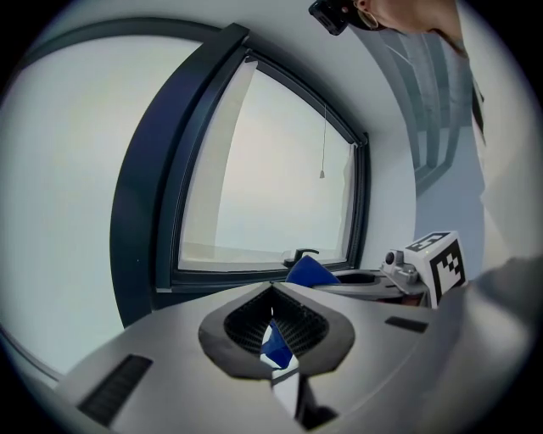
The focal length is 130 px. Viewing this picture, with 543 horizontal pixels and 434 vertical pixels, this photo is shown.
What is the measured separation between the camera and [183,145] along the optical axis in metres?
0.203

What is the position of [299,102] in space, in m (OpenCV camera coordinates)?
(0.128, -0.529, 0.463)

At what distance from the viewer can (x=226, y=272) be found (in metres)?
0.297

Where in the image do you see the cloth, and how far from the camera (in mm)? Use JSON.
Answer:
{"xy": [310, 272], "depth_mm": 151}

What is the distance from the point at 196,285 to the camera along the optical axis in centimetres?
24.1

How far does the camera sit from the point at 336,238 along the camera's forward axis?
25.54 inches

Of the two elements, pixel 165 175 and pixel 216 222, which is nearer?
pixel 165 175

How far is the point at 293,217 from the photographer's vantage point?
0.472m

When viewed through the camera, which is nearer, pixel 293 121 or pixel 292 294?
pixel 292 294

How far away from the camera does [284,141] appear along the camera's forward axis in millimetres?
431

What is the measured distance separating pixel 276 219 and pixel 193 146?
0.314 meters

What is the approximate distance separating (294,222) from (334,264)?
1.021ft

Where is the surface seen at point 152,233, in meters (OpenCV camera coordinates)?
(-0.209, 0.027, 0.177)

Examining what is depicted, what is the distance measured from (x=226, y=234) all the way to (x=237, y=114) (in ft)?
1.208

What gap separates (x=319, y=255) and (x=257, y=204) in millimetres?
394

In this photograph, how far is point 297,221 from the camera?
1.581ft

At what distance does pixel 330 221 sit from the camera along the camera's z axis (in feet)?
1.981

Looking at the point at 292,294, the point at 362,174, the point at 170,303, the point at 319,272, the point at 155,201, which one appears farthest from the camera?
the point at 362,174

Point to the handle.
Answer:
(301, 253)
